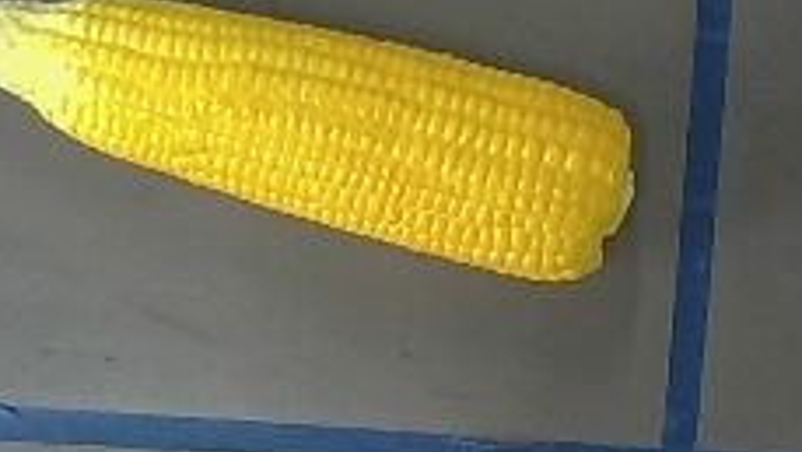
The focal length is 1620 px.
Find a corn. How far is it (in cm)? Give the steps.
Pixel: (429, 152)
Edge pixels: (262, 206), (309, 27)
Size in pixels = √((309 - 262)² + (206 - 27)²) = 185 px
True size ≈ 4.7 cm
Depth = focal length × true size / size in pixels = 1620 × 4.7 / 185 = 41.2 cm
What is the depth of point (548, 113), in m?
0.41
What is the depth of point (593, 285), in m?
0.46
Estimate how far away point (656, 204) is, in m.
0.46
